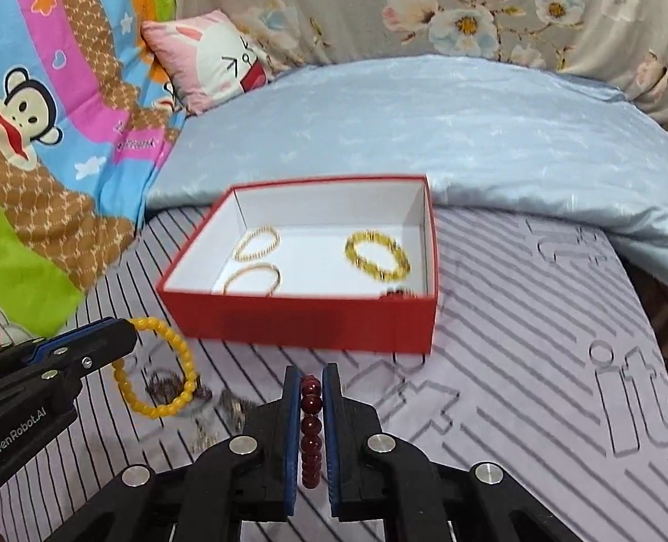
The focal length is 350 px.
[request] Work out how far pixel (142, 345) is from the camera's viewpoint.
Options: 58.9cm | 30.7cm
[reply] 30.7cm
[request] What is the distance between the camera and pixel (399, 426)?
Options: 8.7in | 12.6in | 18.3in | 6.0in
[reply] 8.7in
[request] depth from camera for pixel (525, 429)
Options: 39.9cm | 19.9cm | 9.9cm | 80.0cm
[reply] 19.9cm
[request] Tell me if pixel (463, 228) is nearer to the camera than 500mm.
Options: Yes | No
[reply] Yes
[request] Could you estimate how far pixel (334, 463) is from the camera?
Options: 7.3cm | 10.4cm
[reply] 7.3cm
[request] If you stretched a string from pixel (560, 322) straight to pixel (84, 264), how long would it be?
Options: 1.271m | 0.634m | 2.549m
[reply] 0.634m
